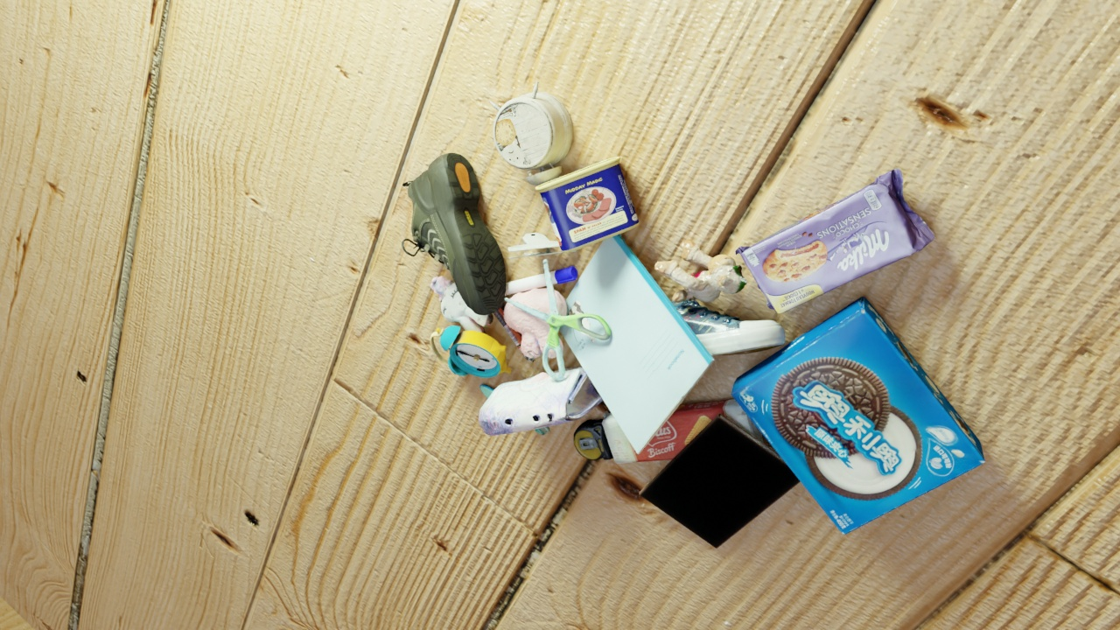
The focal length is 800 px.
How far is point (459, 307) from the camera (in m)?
1.226
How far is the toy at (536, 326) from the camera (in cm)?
117.4
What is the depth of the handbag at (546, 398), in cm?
117.6
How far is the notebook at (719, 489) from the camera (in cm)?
112.7
